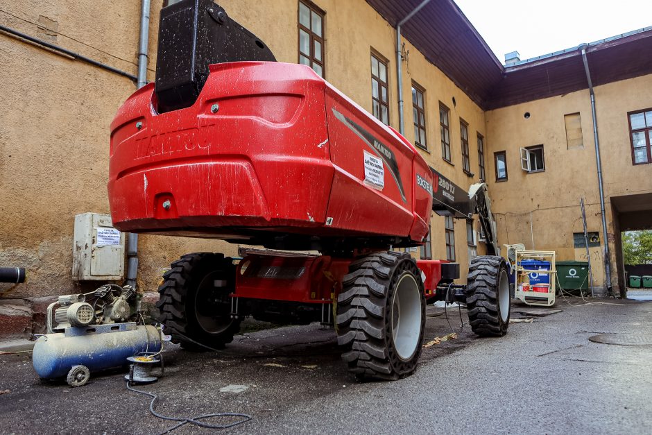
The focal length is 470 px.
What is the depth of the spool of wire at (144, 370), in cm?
337.7
